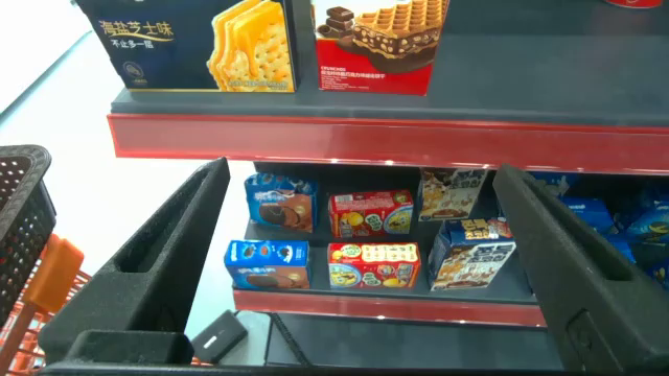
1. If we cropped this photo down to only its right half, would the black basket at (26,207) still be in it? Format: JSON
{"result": "no"}
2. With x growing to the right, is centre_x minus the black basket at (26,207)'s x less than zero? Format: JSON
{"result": "no"}
